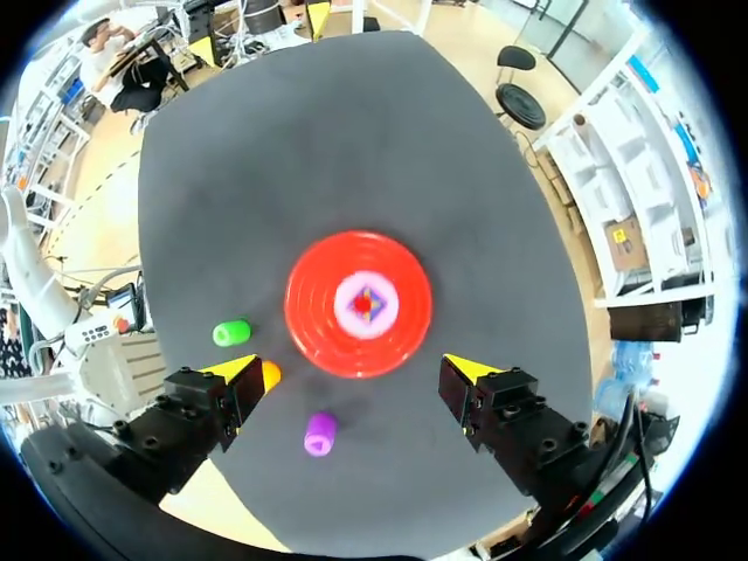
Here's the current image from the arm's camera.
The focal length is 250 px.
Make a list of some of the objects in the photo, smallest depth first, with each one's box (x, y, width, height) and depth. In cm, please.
purple cylinder: [304, 411, 33, 46]; 23.2 cm
green cylinder: [213, 319, 38, 28]; 24.9 cm
red plate: [284, 230, 148, 149]; 26.6 cm
pink round object: [333, 271, 66, 68]; 27.2 cm
black stool: [496, 46, 50, 85]; 81.8 cm
cardboard box: [550, 176, 25, 30]; 108.5 cm

